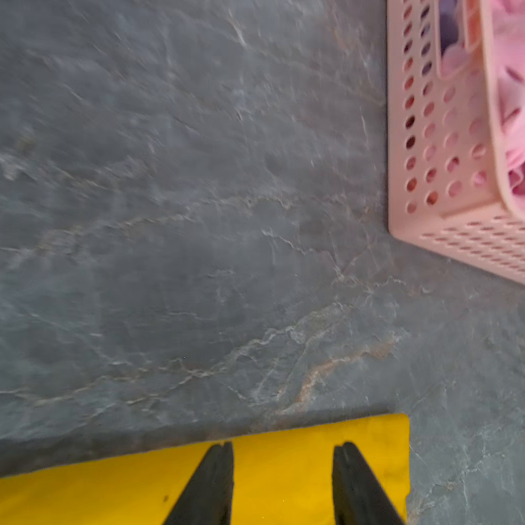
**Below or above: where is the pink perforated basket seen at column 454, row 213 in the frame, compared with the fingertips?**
Above.

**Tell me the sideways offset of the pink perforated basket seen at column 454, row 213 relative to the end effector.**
9.6 centimetres to the right.

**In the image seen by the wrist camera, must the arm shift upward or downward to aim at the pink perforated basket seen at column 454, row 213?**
Up.

